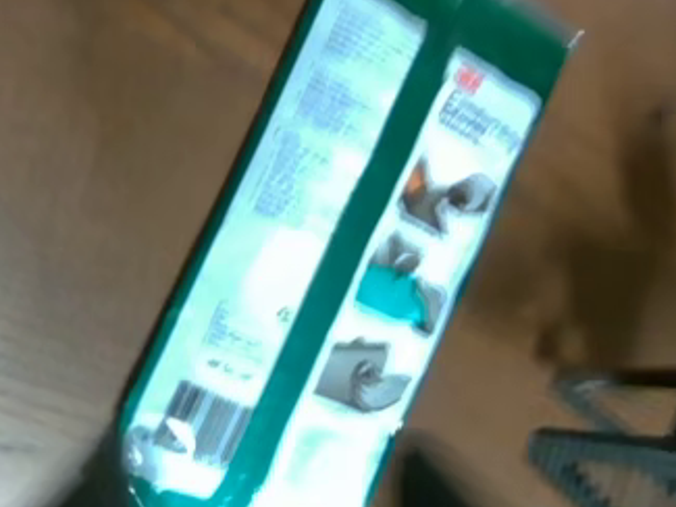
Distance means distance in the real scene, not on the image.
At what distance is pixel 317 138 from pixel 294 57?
39mm

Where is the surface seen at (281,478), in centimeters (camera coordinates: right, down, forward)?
(-2.7, 10.5, 31.8)

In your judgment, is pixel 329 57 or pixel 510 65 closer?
pixel 329 57

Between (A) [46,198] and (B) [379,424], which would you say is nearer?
(A) [46,198]

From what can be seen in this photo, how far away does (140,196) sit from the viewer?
286 mm

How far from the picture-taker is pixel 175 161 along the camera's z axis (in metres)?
0.292

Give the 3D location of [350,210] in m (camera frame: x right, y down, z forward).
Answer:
(0.005, -0.020, 0.316)

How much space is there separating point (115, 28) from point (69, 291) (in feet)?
0.373

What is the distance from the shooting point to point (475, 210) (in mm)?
350

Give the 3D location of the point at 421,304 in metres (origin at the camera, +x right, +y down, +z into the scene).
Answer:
(0.040, 0.025, 0.344)

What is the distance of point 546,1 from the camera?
1.213 feet

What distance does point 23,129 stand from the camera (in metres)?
0.262

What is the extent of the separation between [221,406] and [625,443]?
0.161 metres

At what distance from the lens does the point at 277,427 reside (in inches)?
12.32

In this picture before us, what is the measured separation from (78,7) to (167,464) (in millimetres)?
199

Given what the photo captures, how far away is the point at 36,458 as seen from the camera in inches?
11.07

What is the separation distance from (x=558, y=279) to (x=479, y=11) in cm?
15.6

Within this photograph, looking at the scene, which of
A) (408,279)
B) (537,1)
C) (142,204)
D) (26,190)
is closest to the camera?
(26,190)

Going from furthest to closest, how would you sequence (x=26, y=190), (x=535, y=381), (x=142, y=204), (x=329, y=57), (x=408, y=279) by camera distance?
1. (x=535, y=381)
2. (x=408, y=279)
3. (x=329, y=57)
4. (x=142, y=204)
5. (x=26, y=190)

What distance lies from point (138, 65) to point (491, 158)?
0.592 ft

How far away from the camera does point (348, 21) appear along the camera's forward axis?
312 mm

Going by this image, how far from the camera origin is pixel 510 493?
40.1 cm

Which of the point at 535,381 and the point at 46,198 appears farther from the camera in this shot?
the point at 535,381
